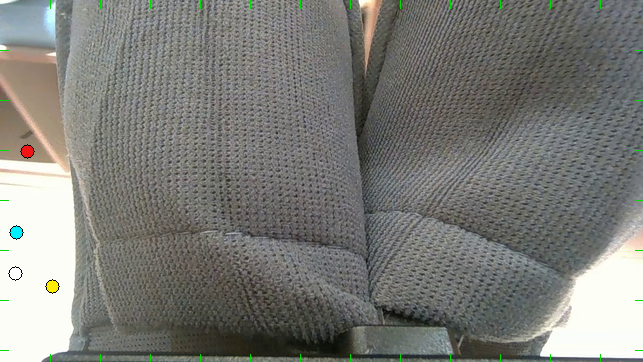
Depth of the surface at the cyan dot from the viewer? ~83.7cm
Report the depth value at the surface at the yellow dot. ~74.9cm
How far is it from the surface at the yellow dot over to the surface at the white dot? ~10.4cm
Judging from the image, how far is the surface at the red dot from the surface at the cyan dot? ~25.2cm
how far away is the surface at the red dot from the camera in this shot ~93.7cm
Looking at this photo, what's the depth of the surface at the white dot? ~76.3cm
